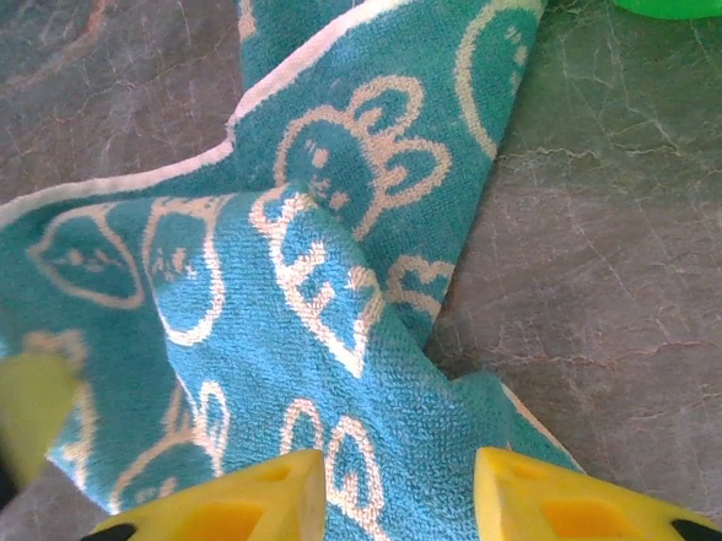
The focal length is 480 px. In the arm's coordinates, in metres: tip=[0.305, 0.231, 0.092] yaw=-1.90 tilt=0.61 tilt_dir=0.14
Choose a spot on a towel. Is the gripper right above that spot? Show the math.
Towel: at (246, 270)
Where the gripper would land: (431, 440)
Error right in the image: about -0.053 m
Error up in the image: about 0.043 m
Image right, in the arm's axes = (cos(yaw), sin(yaw)) = (cos(-1.90), sin(-1.90)) = (-0.323, -0.946)
Image up, in the arm's axes = (-sin(yaw), cos(yaw)) = (0.946, -0.323)
Move = error right * image right + error up * image up = -0.053 * (-0.323, -0.946) + 0.043 * (0.946, -0.323) = (0.058, 0.036) m
Target = tip + move = (0.305, 0.231) + (0.058, 0.036) = (0.363, 0.267) m
Distance to move = sqrt(0.058^2 + 0.036^2) = 0.068 m
Lined up (within 0.02 m)? 0.068 >= 0.02, so no
